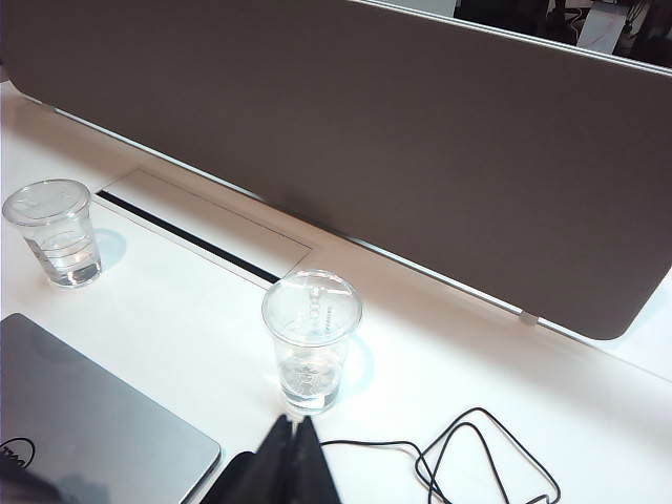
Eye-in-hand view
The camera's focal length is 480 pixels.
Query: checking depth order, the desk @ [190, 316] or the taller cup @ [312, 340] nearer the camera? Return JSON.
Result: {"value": "taller cup"}
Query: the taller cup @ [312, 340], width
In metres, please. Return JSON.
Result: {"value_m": 0.079}
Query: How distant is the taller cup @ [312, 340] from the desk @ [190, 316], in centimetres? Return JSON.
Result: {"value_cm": 26.2}
